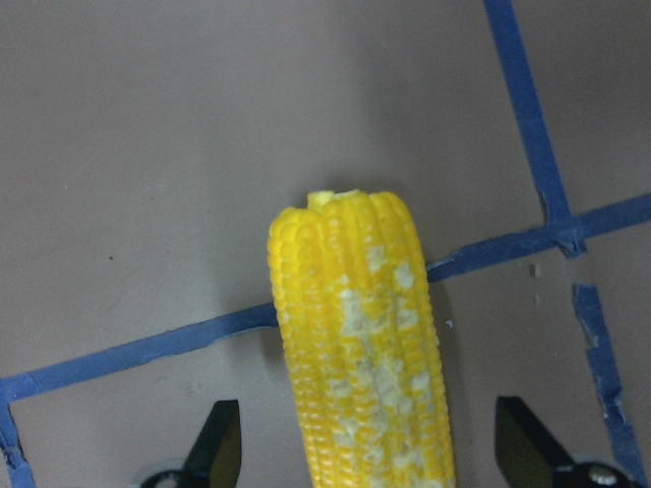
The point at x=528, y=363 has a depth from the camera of 17.5cm.
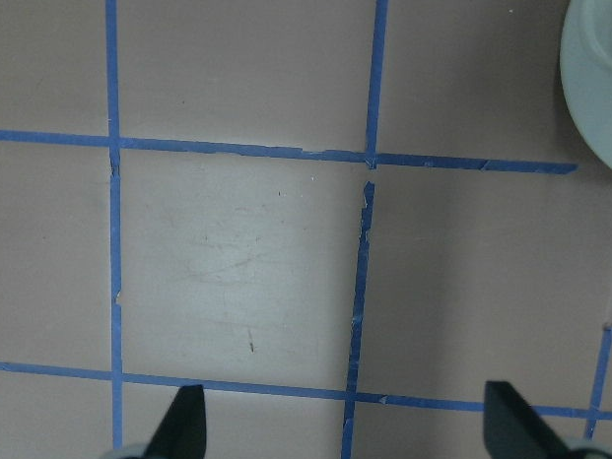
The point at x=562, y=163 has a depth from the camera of 39.9cm.
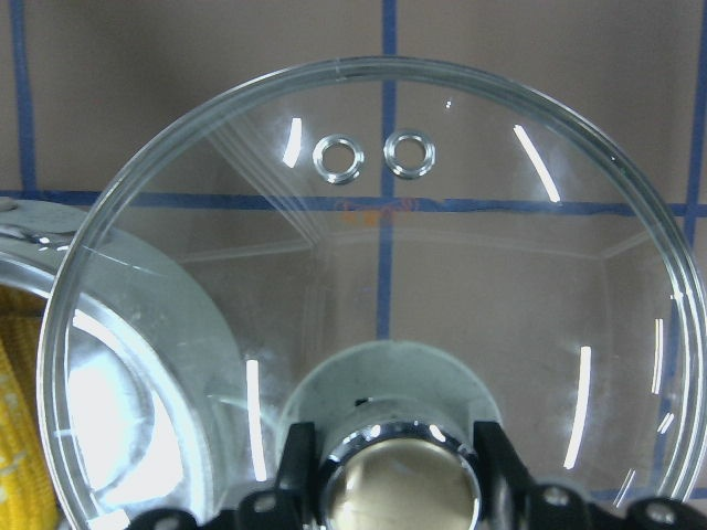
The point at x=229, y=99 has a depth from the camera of 17.6cm.
